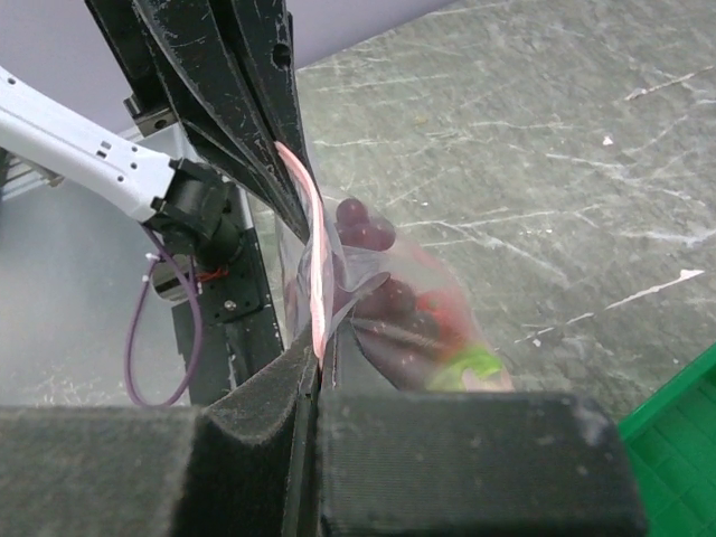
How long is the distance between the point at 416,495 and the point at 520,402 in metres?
0.010

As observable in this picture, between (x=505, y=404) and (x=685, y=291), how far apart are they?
1.772 feet

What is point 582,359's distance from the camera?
0.472 metres

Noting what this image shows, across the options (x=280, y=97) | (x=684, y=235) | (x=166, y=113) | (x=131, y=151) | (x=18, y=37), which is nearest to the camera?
(x=280, y=97)

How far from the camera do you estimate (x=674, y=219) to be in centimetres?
50.8

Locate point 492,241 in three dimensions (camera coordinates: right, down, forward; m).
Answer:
(0.150, -0.031, 0.545)

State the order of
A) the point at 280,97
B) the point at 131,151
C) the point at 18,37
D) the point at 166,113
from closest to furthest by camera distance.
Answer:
1. the point at 280,97
2. the point at 166,113
3. the point at 131,151
4. the point at 18,37

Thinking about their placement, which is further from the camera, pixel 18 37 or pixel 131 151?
pixel 18 37

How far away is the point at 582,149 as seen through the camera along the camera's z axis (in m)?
0.567

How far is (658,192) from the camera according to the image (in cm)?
52.4

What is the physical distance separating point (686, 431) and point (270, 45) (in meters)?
0.464

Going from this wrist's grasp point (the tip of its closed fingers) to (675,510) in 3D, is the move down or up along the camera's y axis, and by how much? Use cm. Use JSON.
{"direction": "down", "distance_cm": 18.4}

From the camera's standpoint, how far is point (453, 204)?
57.6 cm

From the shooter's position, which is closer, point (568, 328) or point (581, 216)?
point (568, 328)

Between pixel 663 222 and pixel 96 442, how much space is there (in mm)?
588

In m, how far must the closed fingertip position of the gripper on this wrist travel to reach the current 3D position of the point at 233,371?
0.434

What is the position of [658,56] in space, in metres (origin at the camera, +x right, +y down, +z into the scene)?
(0.369, -0.261, 0.596)

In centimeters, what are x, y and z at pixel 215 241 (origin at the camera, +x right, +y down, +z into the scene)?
(-16.4, -3.2, 55.6)

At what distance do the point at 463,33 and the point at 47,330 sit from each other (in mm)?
705

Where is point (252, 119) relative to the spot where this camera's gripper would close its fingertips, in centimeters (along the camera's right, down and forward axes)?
(-3.2, -7.5, 3.5)

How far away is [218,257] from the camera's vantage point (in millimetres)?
581

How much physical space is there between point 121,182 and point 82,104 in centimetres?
34.4

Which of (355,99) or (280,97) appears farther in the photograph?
(355,99)

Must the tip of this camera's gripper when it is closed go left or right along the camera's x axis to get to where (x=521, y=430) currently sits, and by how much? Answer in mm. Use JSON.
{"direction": "right", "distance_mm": 19}

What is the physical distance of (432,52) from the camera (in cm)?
68.7

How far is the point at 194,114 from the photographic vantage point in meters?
0.205

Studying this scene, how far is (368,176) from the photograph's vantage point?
2.042 ft
